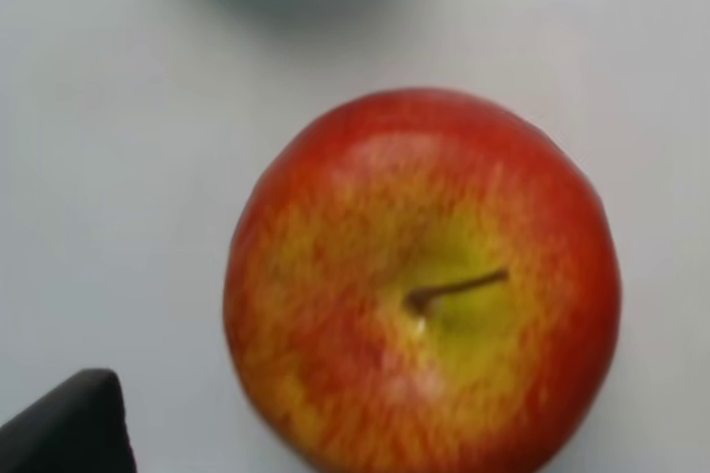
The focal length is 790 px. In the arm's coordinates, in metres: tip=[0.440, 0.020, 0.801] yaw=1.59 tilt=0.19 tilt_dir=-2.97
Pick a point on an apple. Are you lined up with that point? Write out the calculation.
Apple: at (421, 288)
Going straight down, the gripper lands at: (447, 337)
Gap right in the image ~ -0.005 m
Gap up in the image ~ 0.007 m
Image right, in the arm's axes = (cos(yaw), sin(yaw)) = (cos(1.59), sin(1.59)) = (-0.019, 1.000)
Image up, in the arm's axes = (-sin(yaw), cos(yaw)) = (-1.000, -0.019)
Move = gap right * image right + gap up * image up = -0.005 * (-0.019, 1.000) + 0.007 * (-1.000, -0.019) = (-0.007, -0.005) m
Target = tip + move = (0.440, 0.020) + (-0.007, -0.005) = (0.433, 0.015) m
Distance to move = sqrt((-0.007)**2 + (-0.005)**2) = 0.009 m
Lined up (within 0.02 m)? 0.009 < 0.02, so yes
